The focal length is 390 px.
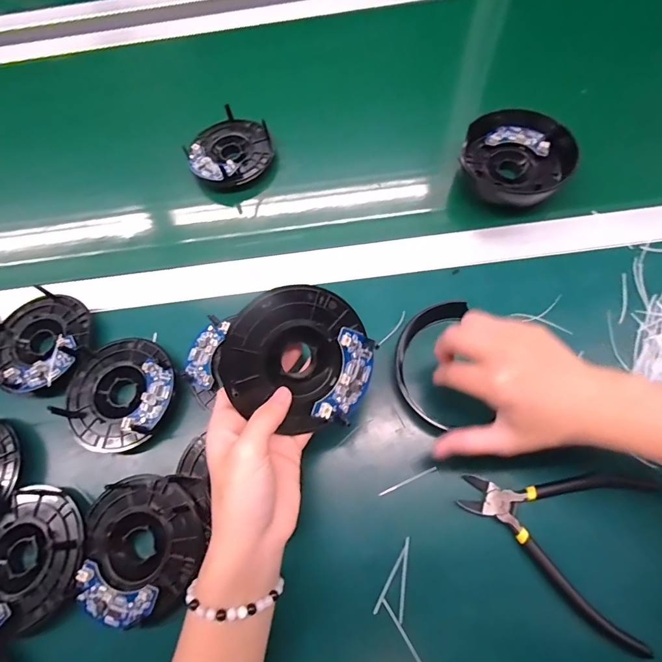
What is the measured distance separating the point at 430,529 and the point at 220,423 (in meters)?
0.188

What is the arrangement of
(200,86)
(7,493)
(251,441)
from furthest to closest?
(200,86) > (7,493) > (251,441)

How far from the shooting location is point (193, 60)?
36.13 inches

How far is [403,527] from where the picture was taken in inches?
12.31

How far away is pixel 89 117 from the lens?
0.906 metres

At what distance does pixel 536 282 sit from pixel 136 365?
15.41 inches

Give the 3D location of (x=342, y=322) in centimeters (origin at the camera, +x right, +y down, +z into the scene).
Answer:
(0.8, -0.6, 27.8)

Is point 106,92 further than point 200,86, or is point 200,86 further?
point 200,86

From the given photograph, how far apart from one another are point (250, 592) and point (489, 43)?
36.04 inches

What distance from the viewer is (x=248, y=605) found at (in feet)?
0.749

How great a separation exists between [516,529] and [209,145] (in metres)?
0.501

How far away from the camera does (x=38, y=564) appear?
0.310 metres

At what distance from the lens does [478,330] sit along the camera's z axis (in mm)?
274

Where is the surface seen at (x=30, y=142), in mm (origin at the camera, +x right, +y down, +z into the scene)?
(-654, -409, 854)

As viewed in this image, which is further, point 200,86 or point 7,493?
point 200,86

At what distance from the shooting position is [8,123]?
0.798 meters

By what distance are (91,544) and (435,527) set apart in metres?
0.273

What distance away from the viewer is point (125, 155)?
3.356 ft

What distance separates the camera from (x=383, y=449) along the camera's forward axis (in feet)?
1.105

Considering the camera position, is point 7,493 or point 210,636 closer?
point 210,636

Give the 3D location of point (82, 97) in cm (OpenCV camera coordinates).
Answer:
(-54.5, -51.3, 86.3)

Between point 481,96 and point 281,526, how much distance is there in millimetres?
904

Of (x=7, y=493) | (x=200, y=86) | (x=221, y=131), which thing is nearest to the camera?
(x=7, y=493)
